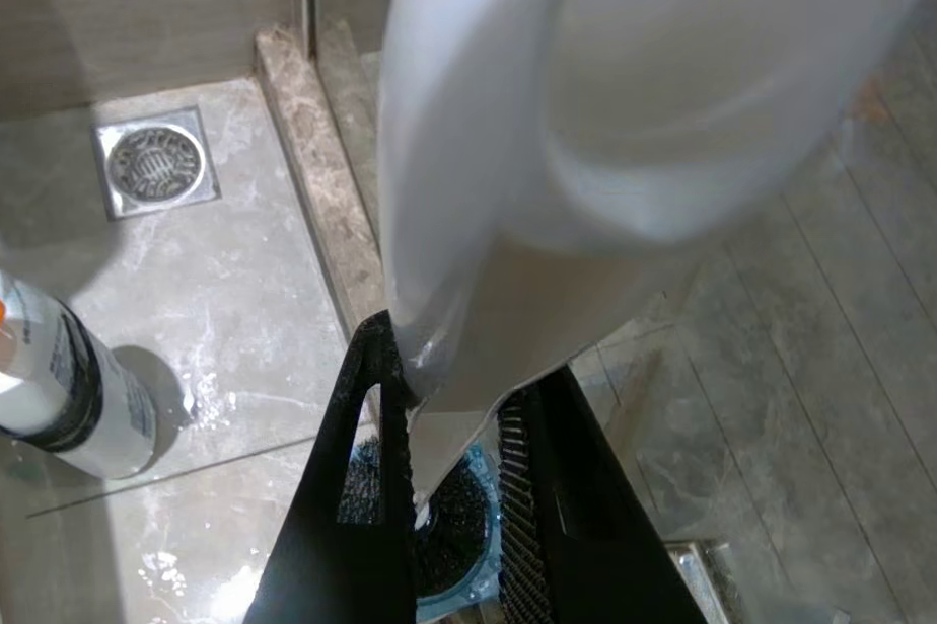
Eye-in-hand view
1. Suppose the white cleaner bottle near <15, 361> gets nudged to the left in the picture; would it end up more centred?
no
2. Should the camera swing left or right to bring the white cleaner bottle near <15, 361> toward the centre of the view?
left
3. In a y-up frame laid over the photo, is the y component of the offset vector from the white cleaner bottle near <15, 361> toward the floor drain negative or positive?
positive
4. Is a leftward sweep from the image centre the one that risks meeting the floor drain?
yes
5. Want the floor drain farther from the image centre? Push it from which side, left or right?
right
